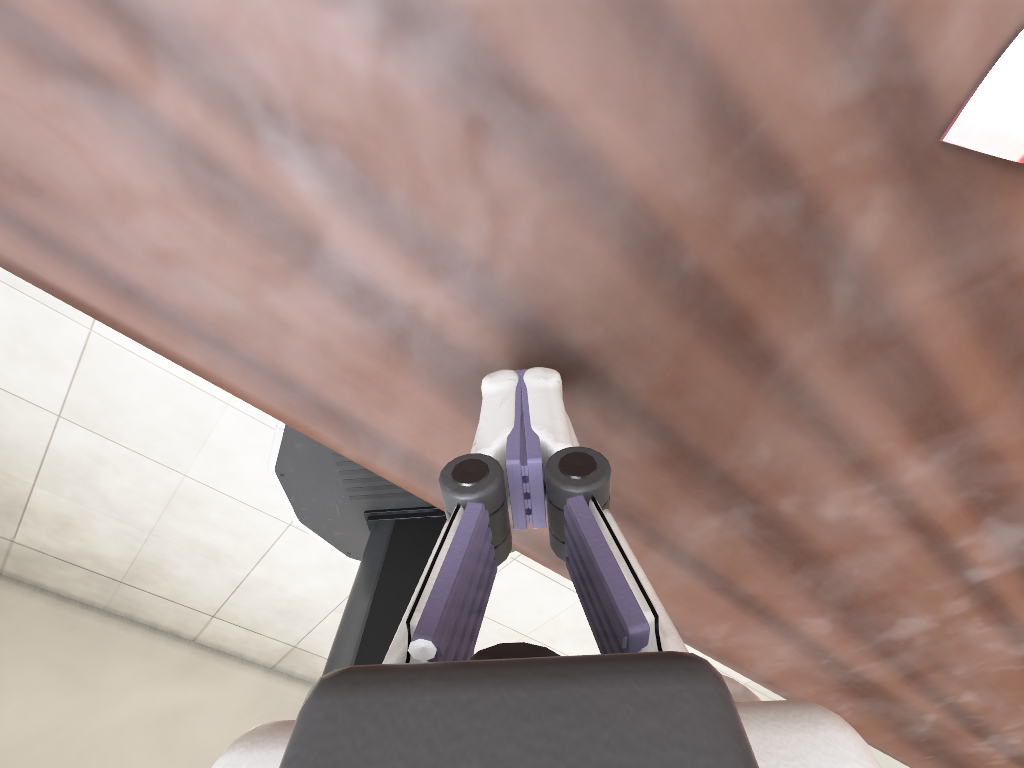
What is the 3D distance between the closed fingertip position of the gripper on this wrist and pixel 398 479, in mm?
79

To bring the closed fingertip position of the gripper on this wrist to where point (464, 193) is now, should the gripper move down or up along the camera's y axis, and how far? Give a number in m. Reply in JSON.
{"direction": "up", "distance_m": 0.068}

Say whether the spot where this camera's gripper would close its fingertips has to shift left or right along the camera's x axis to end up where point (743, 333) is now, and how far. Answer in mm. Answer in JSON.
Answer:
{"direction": "right", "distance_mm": 75}

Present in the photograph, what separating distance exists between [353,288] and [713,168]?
11.4 cm

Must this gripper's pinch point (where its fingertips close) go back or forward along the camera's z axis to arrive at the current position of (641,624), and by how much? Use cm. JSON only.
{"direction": "back", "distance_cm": 6.7}

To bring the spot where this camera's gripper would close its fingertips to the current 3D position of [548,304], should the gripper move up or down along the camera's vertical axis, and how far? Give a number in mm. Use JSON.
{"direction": "up", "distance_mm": 39}

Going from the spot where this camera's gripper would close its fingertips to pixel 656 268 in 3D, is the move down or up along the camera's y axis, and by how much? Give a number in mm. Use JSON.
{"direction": "up", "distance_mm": 49}

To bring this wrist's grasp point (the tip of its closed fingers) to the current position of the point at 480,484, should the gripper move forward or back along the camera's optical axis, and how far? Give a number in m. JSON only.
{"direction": "back", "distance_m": 0.039}

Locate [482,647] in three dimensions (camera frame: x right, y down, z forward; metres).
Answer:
(-0.108, 0.966, 1.625)

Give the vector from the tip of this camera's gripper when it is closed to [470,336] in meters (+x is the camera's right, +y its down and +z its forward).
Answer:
(-0.018, -0.029, 0.017)

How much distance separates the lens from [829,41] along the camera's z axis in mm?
110

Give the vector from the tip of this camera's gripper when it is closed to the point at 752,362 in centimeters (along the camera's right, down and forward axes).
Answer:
(8.2, -2.0, 2.2)

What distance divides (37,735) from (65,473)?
0.762 meters

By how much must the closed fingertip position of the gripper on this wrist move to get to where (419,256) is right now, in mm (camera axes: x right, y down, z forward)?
(-33, -52, 2)

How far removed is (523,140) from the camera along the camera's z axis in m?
0.121

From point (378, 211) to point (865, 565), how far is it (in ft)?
0.880

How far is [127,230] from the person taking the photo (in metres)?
0.134

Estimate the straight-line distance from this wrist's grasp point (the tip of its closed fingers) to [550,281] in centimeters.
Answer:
4.7

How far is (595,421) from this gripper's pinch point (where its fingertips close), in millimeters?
45

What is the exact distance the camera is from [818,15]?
0.352ft
